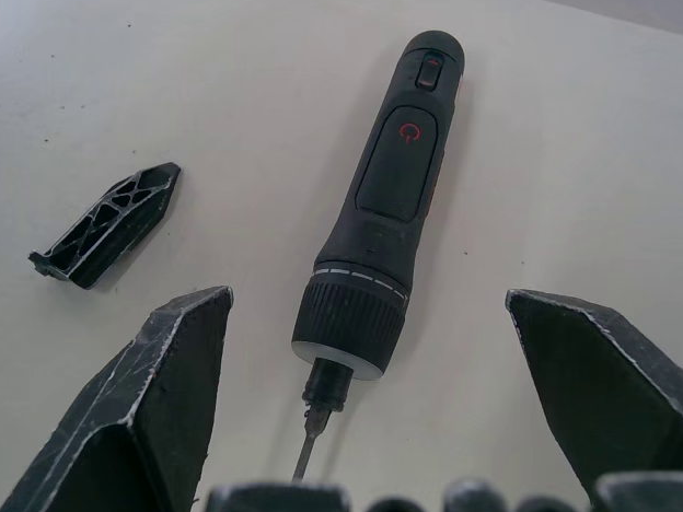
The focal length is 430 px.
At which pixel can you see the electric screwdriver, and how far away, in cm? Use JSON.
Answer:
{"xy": [389, 222], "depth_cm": 15.5}

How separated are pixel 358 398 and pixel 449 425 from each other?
0.103 feet

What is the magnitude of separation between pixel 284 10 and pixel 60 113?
136 mm

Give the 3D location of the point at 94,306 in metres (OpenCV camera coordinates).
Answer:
(-0.099, 0.020, 0.172)

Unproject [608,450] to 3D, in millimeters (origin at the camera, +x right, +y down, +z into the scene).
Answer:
(44, 32, 70)

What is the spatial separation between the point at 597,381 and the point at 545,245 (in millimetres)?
110

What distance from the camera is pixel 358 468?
0.458 ft

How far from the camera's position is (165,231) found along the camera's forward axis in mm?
186

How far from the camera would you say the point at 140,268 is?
0.179 metres

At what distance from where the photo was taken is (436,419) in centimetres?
14.3

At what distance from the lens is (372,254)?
14.7cm

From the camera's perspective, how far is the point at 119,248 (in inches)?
7.09

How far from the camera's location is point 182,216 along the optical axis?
0.189 metres

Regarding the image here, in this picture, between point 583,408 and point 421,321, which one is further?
point 421,321

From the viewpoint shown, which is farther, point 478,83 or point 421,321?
point 478,83

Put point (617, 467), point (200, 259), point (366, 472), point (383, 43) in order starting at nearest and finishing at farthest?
1. point (617, 467)
2. point (366, 472)
3. point (200, 259)
4. point (383, 43)

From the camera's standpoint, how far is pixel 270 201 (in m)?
0.190

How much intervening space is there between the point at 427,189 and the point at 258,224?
73 millimetres
